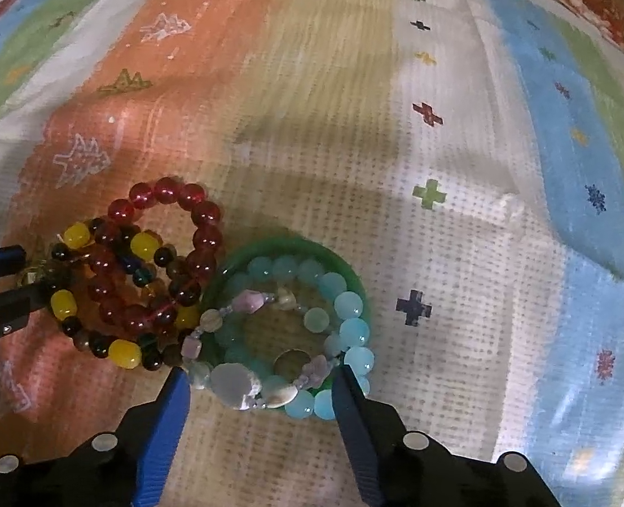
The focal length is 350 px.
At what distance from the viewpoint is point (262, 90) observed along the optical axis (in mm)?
186

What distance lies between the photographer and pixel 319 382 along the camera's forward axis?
0.13 meters

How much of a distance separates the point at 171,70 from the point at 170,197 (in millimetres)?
102

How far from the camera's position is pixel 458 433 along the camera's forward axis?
0.13 m

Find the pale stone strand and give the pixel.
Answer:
(234, 384)

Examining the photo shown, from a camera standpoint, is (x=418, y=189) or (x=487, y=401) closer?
(x=487, y=401)

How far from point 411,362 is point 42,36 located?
0.41 meters

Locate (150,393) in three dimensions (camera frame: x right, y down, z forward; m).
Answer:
(-0.070, 0.060, 0.130)

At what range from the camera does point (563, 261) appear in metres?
0.16

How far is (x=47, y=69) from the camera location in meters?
0.19

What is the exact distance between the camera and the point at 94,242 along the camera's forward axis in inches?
5.81

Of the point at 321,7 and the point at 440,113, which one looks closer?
the point at 440,113

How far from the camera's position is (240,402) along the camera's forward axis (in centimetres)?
11.5

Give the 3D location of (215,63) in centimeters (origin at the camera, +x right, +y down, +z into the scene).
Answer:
(-5.7, -12.5, 19.4)

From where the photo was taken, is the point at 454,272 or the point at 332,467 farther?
the point at 454,272

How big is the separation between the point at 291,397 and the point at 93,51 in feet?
0.92

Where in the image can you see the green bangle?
(285, 252)

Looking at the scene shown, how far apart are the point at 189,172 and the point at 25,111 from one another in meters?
0.16

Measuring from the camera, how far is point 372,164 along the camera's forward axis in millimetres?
169

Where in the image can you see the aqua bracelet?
[347,320]
